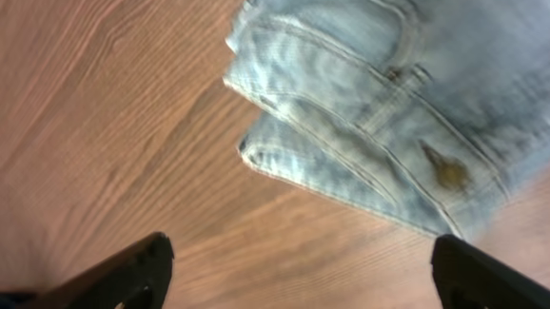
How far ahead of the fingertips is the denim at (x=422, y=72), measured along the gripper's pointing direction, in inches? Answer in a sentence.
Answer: Looking down the gripper's axis, the fingertips are behind the denim at (x=422, y=72) by 5.8 inches.
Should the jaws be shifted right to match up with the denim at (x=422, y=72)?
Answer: Yes
